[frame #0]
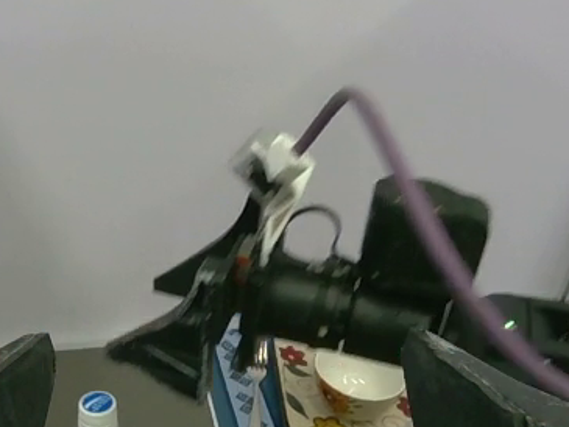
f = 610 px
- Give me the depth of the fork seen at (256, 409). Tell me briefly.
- The depth is 77.4 centimeters.
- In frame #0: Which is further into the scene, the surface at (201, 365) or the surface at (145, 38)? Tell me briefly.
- The surface at (145, 38) is further away.
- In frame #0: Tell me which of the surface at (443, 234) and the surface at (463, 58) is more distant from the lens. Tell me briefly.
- The surface at (463, 58), by depth.
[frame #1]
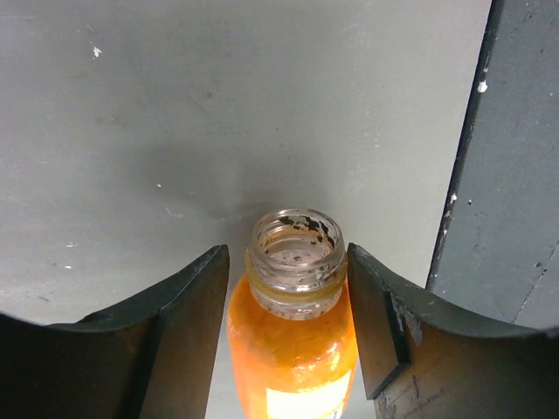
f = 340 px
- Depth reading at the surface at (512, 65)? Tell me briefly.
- 12.6 centimeters or so.
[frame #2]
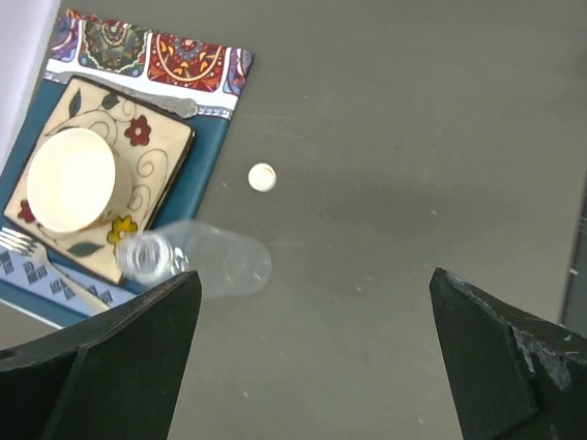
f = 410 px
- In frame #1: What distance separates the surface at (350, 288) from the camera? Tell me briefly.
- Roughly 14.1 centimeters from the viewpoint.
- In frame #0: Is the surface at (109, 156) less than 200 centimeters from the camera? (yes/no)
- yes
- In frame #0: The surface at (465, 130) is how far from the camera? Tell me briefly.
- Maybe 94.5 centimeters.
